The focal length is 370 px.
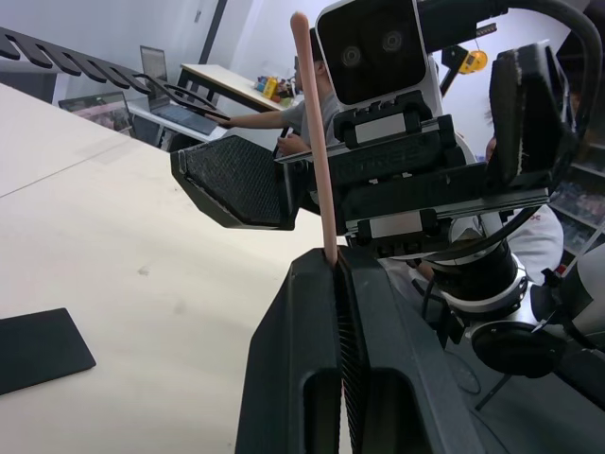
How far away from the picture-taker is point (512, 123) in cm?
9.5

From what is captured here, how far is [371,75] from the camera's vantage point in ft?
0.530

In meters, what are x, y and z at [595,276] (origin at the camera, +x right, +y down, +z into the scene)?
(0.219, 0.038, 0.271)

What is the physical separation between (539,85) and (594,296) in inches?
10.07

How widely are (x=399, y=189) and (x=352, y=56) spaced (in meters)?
0.066

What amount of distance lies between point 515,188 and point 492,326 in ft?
0.726

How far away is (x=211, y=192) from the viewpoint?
0.373 feet

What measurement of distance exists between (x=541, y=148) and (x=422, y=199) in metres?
0.044

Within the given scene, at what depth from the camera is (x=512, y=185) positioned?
0.385 feet

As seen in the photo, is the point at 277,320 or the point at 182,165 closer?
the point at 277,320

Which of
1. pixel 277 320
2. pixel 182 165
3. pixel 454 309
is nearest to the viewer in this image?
pixel 277 320

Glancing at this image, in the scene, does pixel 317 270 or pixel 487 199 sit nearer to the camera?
pixel 317 270

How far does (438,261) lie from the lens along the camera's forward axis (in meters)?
0.260

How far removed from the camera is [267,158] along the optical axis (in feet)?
0.422

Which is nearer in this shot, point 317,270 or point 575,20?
point 317,270

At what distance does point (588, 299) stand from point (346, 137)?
0.249 meters

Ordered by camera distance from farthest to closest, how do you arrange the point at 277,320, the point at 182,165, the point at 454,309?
the point at 454,309 > the point at 182,165 > the point at 277,320

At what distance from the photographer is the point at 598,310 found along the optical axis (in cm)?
26.4

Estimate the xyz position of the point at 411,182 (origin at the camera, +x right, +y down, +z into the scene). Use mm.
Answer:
(40, -16, 136)

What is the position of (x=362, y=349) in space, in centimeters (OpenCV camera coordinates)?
(1.0, 2.1, 6.1)

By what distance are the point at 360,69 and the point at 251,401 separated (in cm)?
14.4

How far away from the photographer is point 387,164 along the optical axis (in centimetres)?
14.0

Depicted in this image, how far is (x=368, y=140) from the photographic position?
144 millimetres
